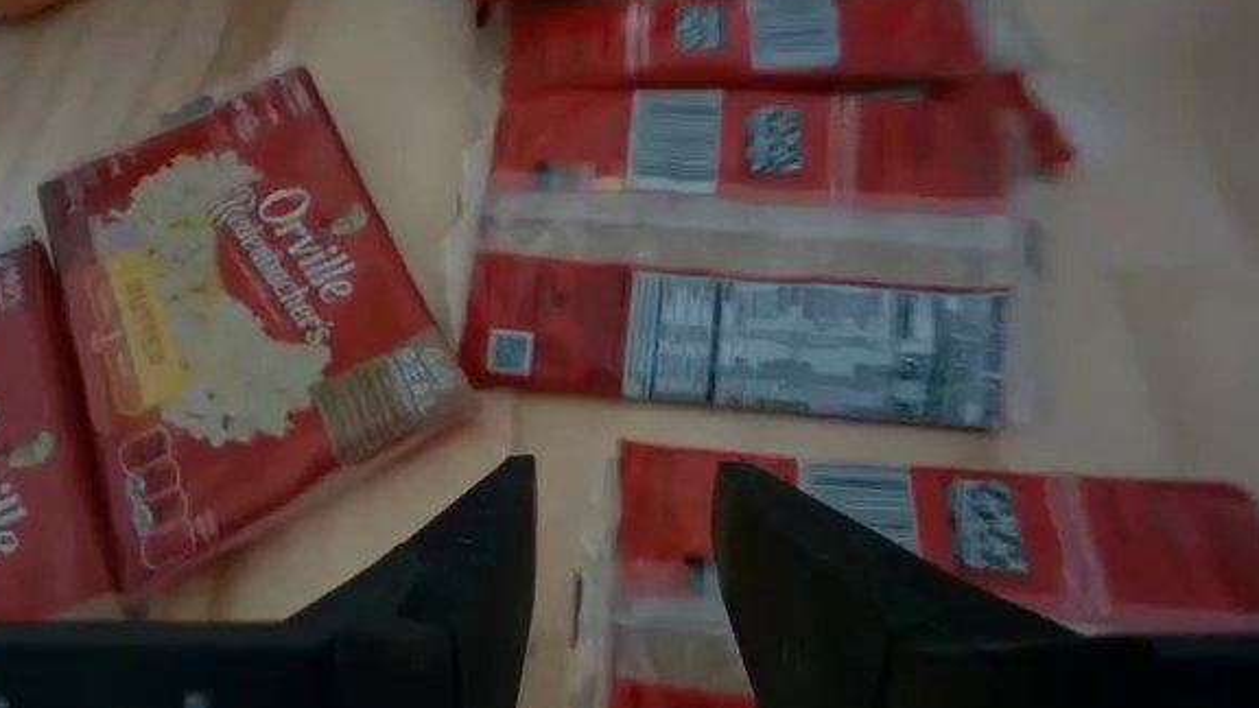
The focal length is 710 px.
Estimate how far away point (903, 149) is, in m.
0.227
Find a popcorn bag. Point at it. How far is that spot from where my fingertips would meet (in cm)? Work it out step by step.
Where the fingertips would meet: pixel (637, 495), depth ≈ 11.0 cm
Popcorn bag: pixel (272, 374), depth ≈ 20.9 cm
Ahead = object depth - fingertip depth = 20.9 - 11.0 = 9.9 cm
Right of the fingertips ≈ -9.9 cm
Down from the fingertips ≈ -1.8 cm
Straight-line distance = √(ahead² + right² + down²) = √(9.9² + (-9.9)² + (-1.8)²) = 14.1 cm
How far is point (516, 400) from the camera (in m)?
0.210
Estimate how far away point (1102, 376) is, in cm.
21.3
